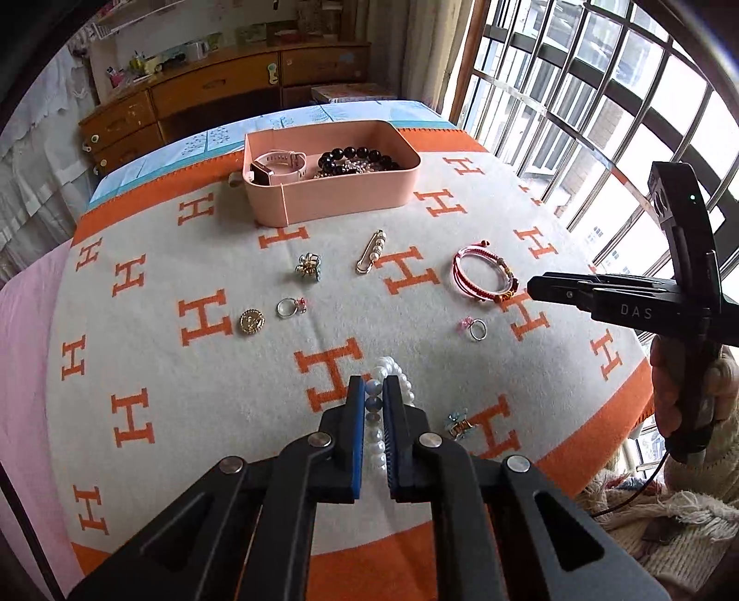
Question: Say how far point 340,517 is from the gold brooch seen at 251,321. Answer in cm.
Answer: around 15.2 centimetres

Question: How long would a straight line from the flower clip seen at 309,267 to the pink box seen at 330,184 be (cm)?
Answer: around 8.0 centimetres

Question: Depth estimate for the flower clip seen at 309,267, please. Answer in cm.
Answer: around 21.9 centimetres

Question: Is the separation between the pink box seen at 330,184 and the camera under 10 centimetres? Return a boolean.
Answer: false

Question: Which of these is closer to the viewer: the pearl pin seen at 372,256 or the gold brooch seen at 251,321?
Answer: the gold brooch

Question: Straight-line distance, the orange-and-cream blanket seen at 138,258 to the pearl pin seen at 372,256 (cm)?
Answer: around 24.8 centimetres

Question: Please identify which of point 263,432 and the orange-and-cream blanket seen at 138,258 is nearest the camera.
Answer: point 263,432

